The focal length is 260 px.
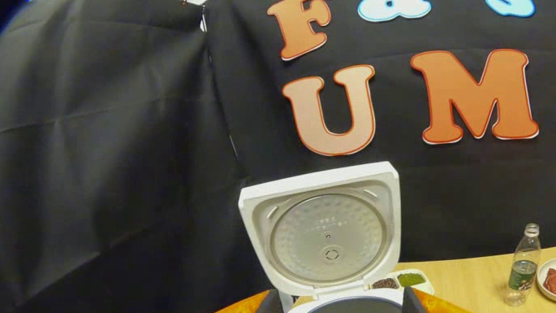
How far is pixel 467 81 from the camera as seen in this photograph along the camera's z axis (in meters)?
0.581

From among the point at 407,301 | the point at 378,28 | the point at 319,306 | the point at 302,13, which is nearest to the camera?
the point at 407,301

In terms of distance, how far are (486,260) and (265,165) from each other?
91.6cm

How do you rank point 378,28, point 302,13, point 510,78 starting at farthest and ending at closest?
point 302,13 → point 378,28 → point 510,78

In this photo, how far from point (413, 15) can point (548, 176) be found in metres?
0.729

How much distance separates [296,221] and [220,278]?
67.4 cm

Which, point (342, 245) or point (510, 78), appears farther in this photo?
point (510, 78)

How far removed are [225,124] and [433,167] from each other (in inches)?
33.83

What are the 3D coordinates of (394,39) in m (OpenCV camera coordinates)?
(0.339, -0.442, 0.696)

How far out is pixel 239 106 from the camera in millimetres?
1096

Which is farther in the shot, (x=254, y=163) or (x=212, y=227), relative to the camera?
(x=254, y=163)

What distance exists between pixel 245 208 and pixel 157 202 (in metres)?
0.511

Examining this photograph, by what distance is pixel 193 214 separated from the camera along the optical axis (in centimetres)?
86.2

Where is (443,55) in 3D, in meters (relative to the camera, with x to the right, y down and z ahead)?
(0.464, -0.368, 0.608)

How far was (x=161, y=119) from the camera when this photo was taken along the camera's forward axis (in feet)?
2.751

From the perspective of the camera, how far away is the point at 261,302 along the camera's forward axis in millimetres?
120

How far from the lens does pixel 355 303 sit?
0.380m

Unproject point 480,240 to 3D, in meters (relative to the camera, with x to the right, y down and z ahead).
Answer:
(0.633, 0.290, 0.596)

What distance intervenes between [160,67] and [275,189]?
82.6 cm

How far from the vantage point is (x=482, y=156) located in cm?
58.5

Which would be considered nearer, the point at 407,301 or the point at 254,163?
the point at 407,301

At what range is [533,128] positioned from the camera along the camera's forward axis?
0.479 m

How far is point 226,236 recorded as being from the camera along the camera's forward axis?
0.957 metres
